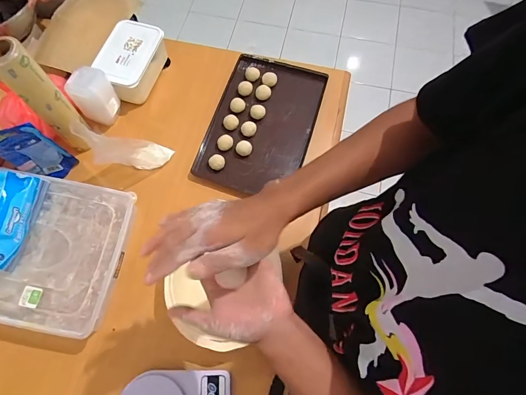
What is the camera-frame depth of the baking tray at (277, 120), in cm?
82.3
